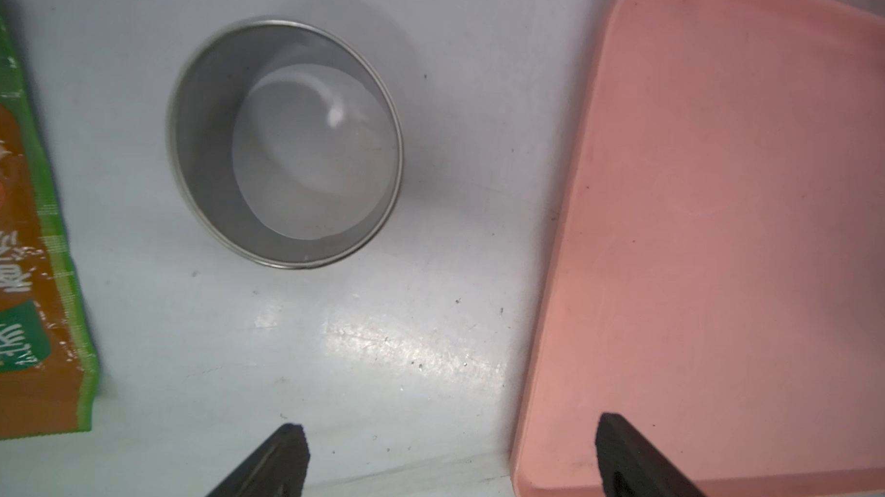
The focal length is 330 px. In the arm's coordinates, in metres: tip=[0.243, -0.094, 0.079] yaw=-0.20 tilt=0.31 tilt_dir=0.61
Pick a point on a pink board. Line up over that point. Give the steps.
Pink board: at (710, 210)
Spot straight below the gripper: (398, 326)
Error right in the picture ≈ 0.166 m
Error up in the picture ≈ 0.049 m
Picture right, in the arm's axes = (cos(yaw), sin(yaw)) = (cos(-0.20), sin(-0.20)) = (0.980, -0.199)
Picture up, in the arm's axes = (-sin(yaw), cos(yaw)) = (0.199, 0.980)
Move = error right · picture right + error up · picture up = 0.166 · (0.980, -0.199) + 0.049 · (0.199, 0.980) = (0.172, 0.015) m
Goal = tip + move = (0.243, -0.094) + (0.172, 0.015) = (0.415, -0.079) m
Length of the move = √(0.172² + 0.015²) = 0.173 m
Already lined up (within 0.02 m)? 0.173 ≥ 0.02, so no
